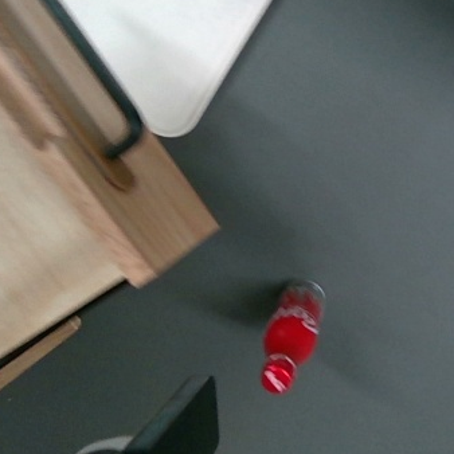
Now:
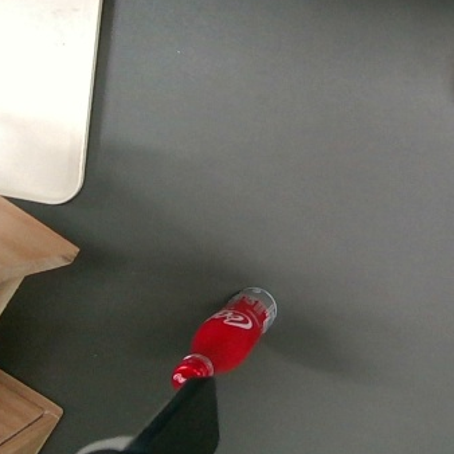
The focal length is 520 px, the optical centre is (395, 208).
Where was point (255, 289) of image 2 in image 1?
[315, 285]
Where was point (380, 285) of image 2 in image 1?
[421, 321]
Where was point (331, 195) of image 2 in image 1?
[415, 230]
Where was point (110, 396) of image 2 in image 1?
[131, 325]
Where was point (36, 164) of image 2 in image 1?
[154, 88]
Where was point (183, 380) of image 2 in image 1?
[273, 378]
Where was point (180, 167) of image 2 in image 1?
[292, 149]
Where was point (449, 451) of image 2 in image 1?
out of view
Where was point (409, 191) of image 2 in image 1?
out of view
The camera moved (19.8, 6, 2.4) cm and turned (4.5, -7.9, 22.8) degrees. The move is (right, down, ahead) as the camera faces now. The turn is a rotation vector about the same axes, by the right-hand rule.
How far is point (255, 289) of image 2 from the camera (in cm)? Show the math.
In image 1: (315, 285)
Lens distortion: small
Without the rotation = (315, 285) rotated by (-4.5, 7.9, -22.8) degrees = (429, 337)
Shift in x = 429 − 255 = 174 px
Pixels from centre = 429 − 395 = 34 px
Depth = (focal length × move right − pixels from centre × move ahead) ÷ shift = (520 × 19.8 − 34 × 2.4) ÷ 174 = (10296 − 81.6) ÷ 174 = 10214.4 ÷ 174 = 58.7 cm
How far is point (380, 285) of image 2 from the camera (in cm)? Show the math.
In image 1: (421, 321)
Lens distortion: small
Without the rotation = (421, 321) rotated by (-4.5, 7.9, -22.8) degrees = (545, 332)
Shift in x = 545 − 380 = 165 px
Pixels from centre = 545 − 395 = 150 px
Depth = (focal length × move right − pixels from centre × move ahead) ÷ shift = (520 × 19.8 − 150 × 2.4) ÷ 165 = (10296 − 360) ÷ 165 = 9936 ÷ 165 = 60.2 cm
